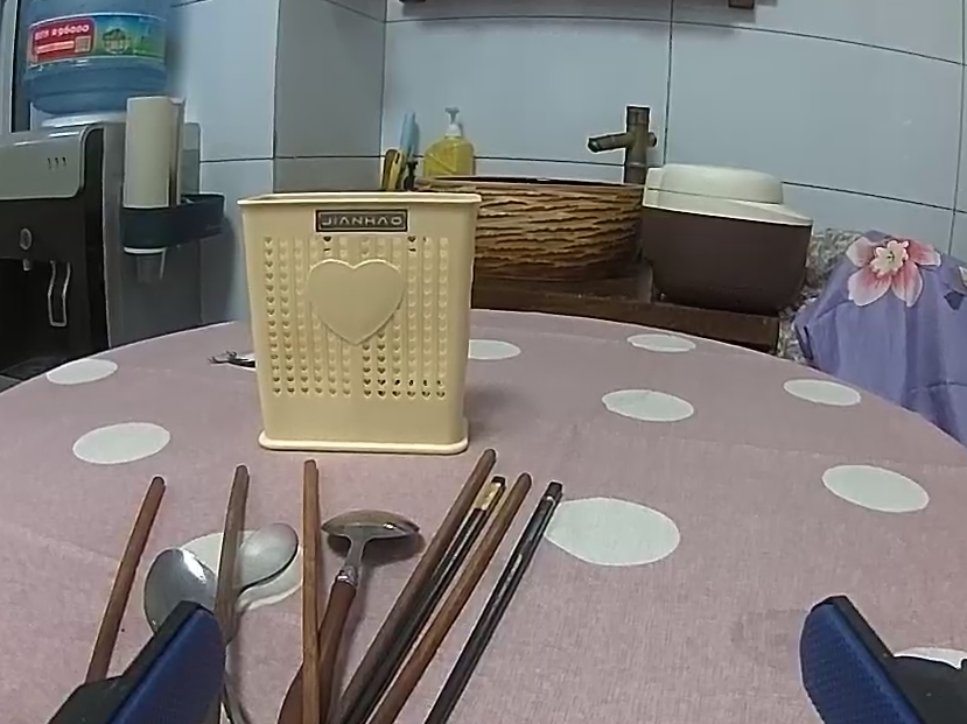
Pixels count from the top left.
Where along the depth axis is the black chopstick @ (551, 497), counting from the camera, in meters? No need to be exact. around 0.38 m
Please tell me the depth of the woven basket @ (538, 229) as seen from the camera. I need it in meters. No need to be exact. around 0.98 m
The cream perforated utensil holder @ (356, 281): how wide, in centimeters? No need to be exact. around 13 cm
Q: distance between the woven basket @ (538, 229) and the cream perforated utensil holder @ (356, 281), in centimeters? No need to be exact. around 62 cm
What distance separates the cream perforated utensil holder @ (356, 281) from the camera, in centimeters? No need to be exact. around 40 cm
